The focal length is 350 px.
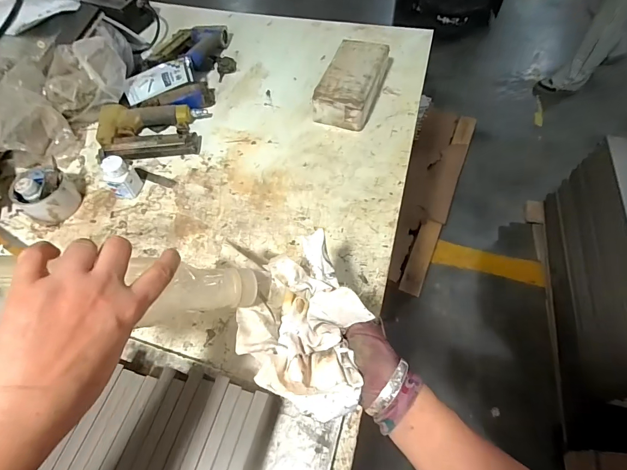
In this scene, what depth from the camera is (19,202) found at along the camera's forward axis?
22.56 inches

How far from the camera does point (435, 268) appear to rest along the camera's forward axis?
1.491 m

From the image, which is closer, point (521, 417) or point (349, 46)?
point (349, 46)

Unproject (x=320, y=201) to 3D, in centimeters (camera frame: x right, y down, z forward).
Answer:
(1.2, -5.8, 59.9)

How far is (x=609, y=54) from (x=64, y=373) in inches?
114.63

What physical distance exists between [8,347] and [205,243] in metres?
0.375

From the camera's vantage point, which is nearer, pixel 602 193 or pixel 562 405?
pixel 562 405

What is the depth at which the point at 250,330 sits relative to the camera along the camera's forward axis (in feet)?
1.263

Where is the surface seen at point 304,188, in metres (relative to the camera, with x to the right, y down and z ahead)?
(-0.016, -0.082, 0.615)

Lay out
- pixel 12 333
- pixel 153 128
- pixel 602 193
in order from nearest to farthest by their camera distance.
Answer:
pixel 12 333 → pixel 153 128 → pixel 602 193

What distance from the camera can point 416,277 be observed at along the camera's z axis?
135.5 centimetres

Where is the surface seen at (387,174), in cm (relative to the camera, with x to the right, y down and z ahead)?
(13.3, -10.9, 62.3)

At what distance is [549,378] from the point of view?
123.9 cm

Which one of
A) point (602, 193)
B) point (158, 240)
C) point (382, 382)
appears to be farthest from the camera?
point (602, 193)

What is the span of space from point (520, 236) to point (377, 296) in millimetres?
1373

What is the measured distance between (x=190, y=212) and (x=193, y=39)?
501mm

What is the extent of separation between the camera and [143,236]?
0.581m

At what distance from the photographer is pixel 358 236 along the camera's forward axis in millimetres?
561

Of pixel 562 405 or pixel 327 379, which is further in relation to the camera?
pixel 562 405

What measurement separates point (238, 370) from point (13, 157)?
24.44 inches

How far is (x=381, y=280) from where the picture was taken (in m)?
0.514

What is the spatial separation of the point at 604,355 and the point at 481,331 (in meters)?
0.406

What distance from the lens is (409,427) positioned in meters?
0.317
